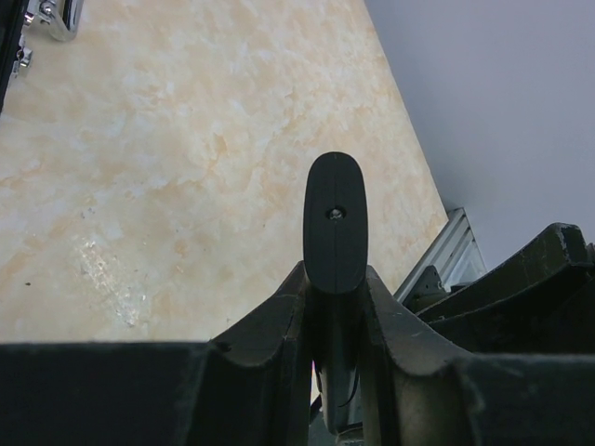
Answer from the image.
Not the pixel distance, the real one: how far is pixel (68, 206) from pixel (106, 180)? Approx. 3.4 centimetres
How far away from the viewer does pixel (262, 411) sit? Approx. 5.6 centimetres
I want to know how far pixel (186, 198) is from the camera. Approx. 36.2 centimetres
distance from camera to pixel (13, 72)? Approx. 25.9 centimetres
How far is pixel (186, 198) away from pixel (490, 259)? Approx. 68.0 centimetres
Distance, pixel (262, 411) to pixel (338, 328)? Approx. 4.8 centimetres
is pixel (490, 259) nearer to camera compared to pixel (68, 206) No
